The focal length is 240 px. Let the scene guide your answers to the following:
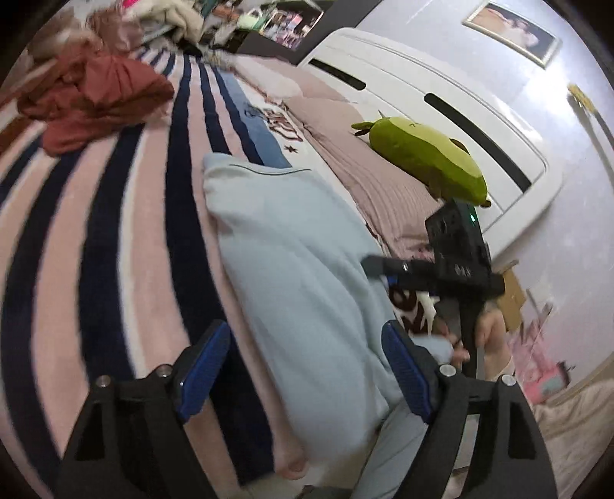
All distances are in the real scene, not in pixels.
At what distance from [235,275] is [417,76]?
1094mm

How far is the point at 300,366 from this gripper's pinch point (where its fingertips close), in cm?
3.3

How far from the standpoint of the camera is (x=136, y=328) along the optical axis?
0.355 ft

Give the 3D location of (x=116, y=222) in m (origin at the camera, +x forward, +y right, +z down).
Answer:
(0.138, -0.146, -0.029)

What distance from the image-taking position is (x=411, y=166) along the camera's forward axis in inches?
20.15

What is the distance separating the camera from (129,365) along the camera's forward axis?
93 mm

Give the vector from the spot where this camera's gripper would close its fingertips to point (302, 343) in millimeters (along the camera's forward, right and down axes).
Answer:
(13, -1, 19)

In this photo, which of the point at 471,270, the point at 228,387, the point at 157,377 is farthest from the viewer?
the point at 471,270

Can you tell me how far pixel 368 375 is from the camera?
151 millimetres

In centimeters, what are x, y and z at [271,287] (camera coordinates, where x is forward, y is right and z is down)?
(15.9, -2.3, 1.9)

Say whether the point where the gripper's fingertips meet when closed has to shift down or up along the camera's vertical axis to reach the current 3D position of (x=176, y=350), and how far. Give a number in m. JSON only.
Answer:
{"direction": "down", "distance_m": 0.019}

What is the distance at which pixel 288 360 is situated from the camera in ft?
0.453

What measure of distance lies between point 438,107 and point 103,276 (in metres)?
1.044

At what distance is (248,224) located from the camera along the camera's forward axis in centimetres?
18.2

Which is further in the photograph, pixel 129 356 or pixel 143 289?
pixel 143 289

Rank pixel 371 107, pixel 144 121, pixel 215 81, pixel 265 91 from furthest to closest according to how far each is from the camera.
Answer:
pixel 371 107 → pixel 265 91 → pixel 215 81 → pixel 144 121

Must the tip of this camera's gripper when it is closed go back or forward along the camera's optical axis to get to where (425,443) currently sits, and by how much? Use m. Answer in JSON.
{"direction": "back", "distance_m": 0.086}

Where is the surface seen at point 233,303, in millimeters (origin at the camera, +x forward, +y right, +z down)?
(163, -52, 31)

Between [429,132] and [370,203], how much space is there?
0.306m

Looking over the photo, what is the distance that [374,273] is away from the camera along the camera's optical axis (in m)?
0.202

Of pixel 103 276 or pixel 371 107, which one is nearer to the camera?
pixel 103 276

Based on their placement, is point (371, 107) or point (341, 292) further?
point (371, 107)

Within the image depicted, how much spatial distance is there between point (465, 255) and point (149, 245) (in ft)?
0.951

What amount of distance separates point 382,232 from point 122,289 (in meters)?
0.373

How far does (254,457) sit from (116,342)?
0.105 m

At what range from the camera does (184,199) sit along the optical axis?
0.651 ft

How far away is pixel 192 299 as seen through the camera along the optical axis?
145 mm
